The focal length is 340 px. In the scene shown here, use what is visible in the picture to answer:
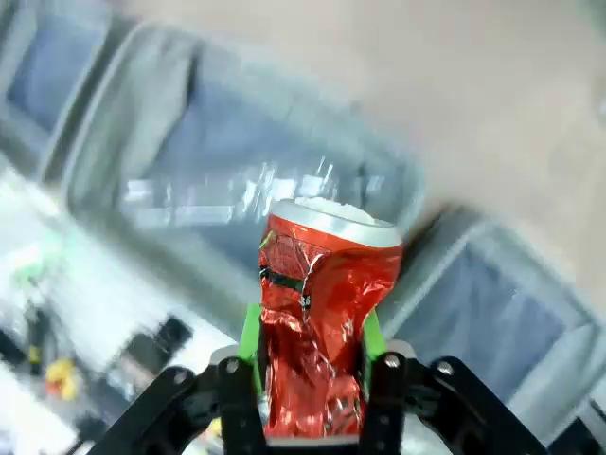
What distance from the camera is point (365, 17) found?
304 millimetres

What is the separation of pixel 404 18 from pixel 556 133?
0.210 m

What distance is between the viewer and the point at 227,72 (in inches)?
12.10

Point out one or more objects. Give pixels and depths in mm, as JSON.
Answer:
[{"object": "red can", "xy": [319, 319], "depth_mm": 126}]

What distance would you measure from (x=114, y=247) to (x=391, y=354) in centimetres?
28.3

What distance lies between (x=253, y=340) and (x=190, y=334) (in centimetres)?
48.6

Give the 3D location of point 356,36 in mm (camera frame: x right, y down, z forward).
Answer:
(54, -203, 310)

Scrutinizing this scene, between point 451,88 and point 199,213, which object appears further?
point 199,213

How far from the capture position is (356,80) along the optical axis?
0.319 metres

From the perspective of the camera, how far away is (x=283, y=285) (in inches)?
5.04

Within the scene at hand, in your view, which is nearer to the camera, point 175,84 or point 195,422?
point 195,422

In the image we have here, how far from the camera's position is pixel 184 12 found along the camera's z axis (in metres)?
0.323

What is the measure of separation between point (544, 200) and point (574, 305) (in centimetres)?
13.4

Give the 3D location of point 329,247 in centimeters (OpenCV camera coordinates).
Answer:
(0.9, 0.5, 12.0)

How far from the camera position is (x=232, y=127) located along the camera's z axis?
1.107 ft

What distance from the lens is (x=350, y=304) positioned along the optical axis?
12.8 centimetres

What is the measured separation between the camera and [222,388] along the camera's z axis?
100mm

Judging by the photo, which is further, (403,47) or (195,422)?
(403,47)
